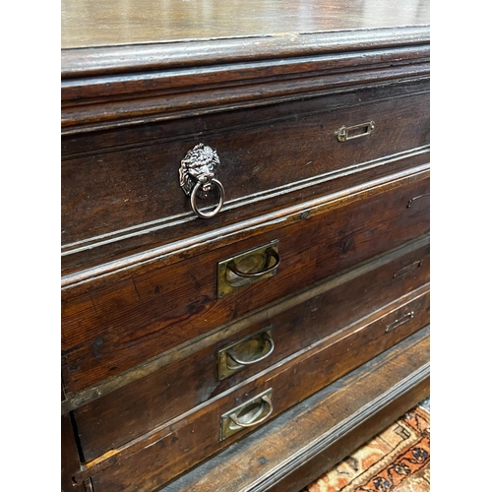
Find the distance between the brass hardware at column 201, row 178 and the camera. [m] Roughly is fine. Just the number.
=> 1.04
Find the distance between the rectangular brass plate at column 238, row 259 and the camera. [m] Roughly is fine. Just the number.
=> 1.17
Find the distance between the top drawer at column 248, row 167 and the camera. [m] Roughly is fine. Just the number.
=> 1.11
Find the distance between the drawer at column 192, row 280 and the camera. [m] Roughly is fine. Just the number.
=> 1.14
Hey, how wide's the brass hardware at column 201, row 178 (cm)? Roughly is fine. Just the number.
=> 5
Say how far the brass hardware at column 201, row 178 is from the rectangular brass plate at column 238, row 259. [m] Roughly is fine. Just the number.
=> 0.18
